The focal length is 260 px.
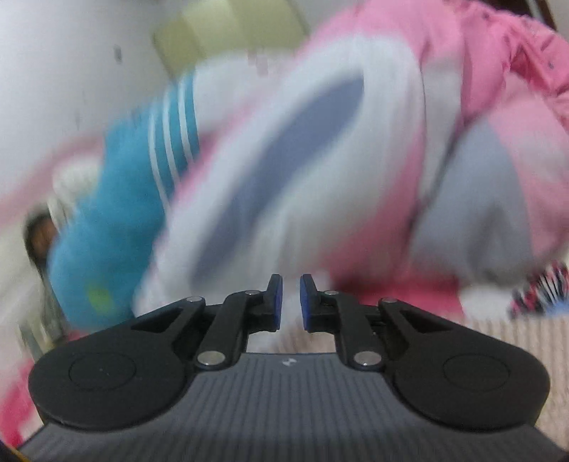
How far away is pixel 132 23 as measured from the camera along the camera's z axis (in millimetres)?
1544

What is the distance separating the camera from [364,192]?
0.805 feet

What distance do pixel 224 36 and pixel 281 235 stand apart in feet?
7.105

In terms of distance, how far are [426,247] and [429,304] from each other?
63mm

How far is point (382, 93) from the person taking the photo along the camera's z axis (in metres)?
0.241

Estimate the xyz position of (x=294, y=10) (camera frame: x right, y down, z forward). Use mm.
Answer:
(45, -1658, 1556)

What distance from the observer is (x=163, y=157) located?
35.4 centimetres

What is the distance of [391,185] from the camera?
245 millimetres

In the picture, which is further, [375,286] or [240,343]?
[375,286]

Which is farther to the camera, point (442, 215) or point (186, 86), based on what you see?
point (186, 86)

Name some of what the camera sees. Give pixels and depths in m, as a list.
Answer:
- blue striped cloth (121,199): 0.345 m

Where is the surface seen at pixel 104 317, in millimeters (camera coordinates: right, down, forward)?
(-319, 159, 359)

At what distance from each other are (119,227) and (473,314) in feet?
1.507

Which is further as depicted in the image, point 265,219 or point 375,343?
point 265,219

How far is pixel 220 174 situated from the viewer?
25.8 centimetres

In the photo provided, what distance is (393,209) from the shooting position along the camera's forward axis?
25.0 centimetres

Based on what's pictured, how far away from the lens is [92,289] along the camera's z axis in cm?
34.3

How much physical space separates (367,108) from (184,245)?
22.8 cm
